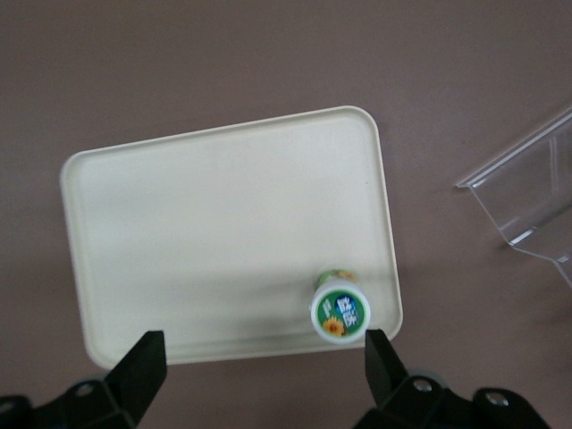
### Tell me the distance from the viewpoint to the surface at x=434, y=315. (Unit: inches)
Somewhere near 14.6 in.

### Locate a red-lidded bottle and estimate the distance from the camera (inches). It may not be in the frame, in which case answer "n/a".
n/a

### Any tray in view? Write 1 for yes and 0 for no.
1

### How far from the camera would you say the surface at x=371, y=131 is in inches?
14.6 in, roughly.

